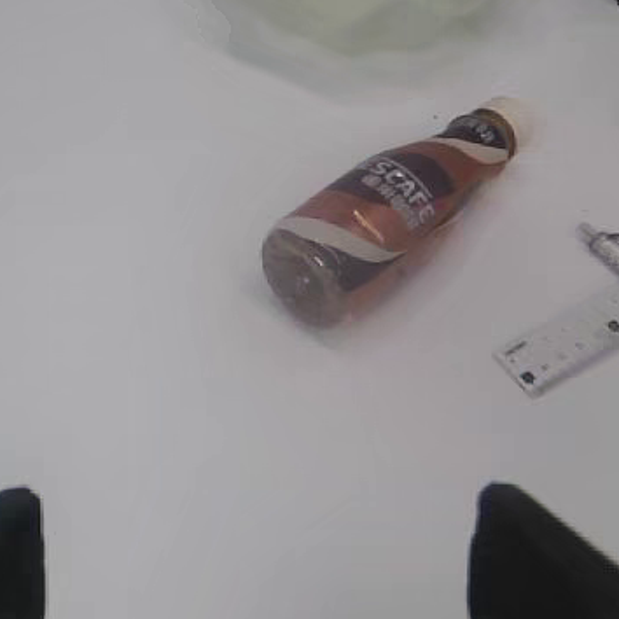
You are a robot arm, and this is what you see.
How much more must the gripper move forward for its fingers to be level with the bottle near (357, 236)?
271 millimeters
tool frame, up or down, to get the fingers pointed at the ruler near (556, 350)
Down
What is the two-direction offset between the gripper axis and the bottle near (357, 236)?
Right 48 millimeters, down 30 millimeters
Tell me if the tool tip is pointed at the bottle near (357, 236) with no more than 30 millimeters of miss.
No
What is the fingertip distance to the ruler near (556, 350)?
326 millimeters
